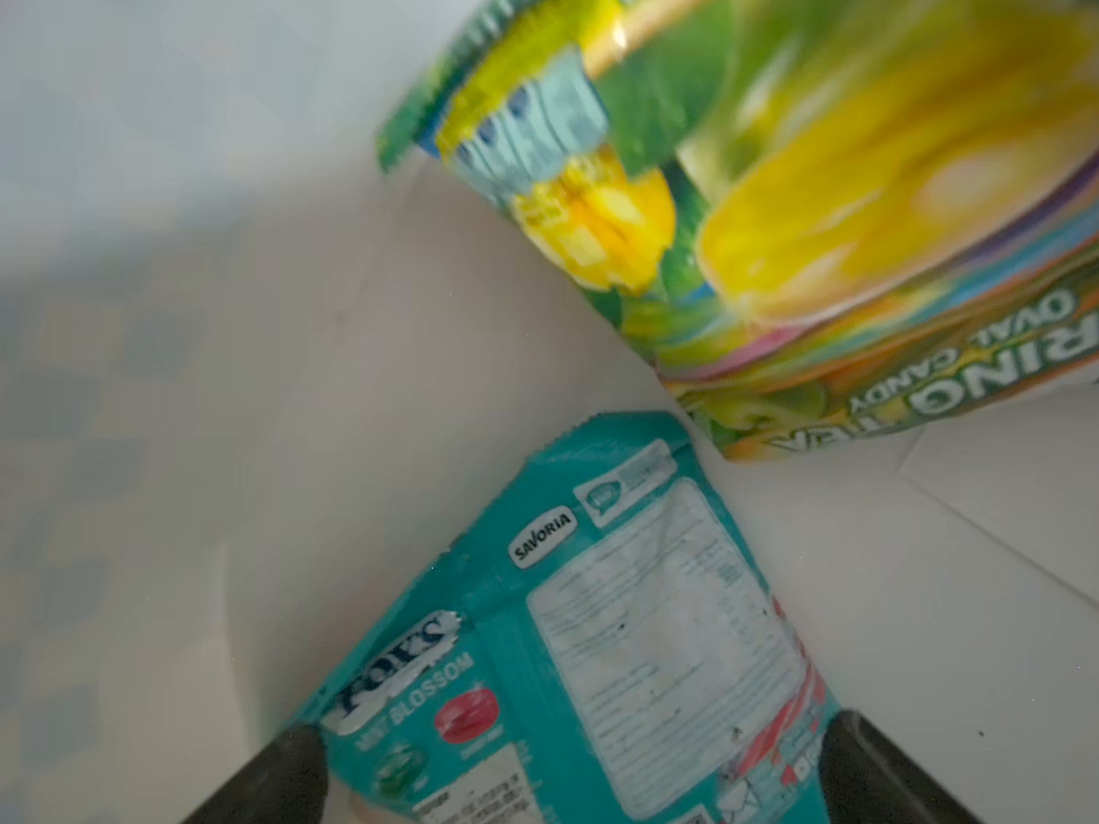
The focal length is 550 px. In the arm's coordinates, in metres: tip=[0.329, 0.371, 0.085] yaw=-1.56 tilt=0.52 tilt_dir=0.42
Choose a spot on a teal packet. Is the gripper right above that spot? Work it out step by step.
Teal packet: at (580, 703)
Spot straight below the gripper: (619, 649)
Error right in the image ≈ -0.009 m
Error up in the image ≈ -0.013 m
Image right, in the arm's axes = (cos(yaw), sin(yaw)) = (cos(-1.56), sin(-1.56)) = (0.011, -1.000)
Image up, in the arm's axes = (-sin(yaw), cos(yaw)) = (1.000, 0.011)
Move = error right * image right + error up * image up = -0.009 * (0.011, -1.000) + (-0.013) * (1.000, 0.011) = (-0.013, 0.009) m
Target = tip + move = (0.329, 0.371) + (-0.013, 0.009) = (0.316, 0.380) m
Distance to move = sqrt((-0.013)^2 + 0.009^2) = 0.016 m
Lined up (within 0.02 m)? 0.016 < 0.02, so yes
